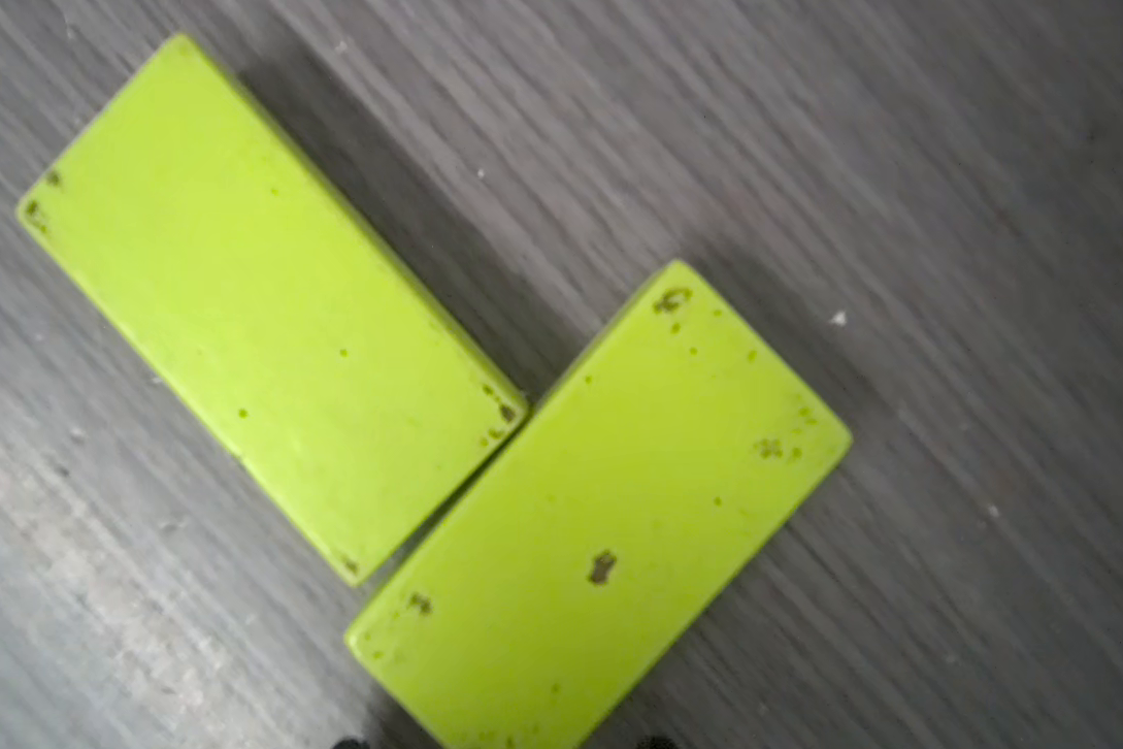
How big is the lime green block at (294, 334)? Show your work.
Physical span ≈ 5.9 cm
Opposite edges: (97, 116), (445, 500)
Span in pixels = √((445 - 97)² + (500 - 116)²) = 518 px
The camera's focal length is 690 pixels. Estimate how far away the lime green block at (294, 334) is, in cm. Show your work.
Depth = focal length × physical span / span in pixels = 690 × 5.9 / 518 = 7.9 cm
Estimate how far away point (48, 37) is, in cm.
9.5
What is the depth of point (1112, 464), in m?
0.09
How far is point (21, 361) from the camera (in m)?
0.10
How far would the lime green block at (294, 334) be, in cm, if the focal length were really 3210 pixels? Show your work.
Depth = focal length × physical span / span in pixels = 3210 × 5.9 / 518 = 36.6 cm
